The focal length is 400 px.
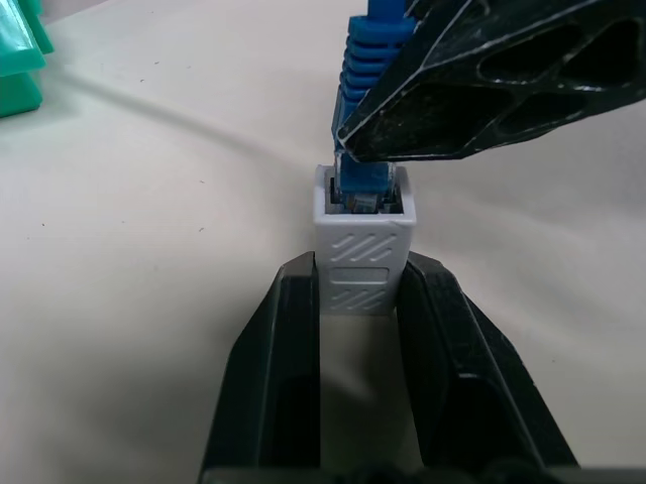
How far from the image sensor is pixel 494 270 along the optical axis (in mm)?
103

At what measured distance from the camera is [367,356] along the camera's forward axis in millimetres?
90

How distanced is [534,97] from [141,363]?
94mm

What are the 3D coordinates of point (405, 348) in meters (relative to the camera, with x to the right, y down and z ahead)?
(0.018, 0.023, 0.086)

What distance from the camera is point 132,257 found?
0.11m

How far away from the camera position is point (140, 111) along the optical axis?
155 mm

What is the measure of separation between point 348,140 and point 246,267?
0.05 m

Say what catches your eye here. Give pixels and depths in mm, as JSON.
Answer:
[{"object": "white coupler", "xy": [361, 243], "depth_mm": 81}]

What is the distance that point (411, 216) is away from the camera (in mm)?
78

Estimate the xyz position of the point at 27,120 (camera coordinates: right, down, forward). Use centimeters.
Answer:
(-11.2, -4.7, 15.1)

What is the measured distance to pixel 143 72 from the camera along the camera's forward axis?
17.8 centimetres

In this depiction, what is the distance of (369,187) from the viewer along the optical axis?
0.263ft

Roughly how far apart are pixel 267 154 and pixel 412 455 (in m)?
0.10

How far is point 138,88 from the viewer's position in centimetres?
16.8

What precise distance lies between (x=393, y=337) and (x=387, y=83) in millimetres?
56

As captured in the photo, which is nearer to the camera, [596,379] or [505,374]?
[505,374]

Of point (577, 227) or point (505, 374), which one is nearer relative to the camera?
point (505, 374)

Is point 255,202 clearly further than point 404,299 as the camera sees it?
Yes
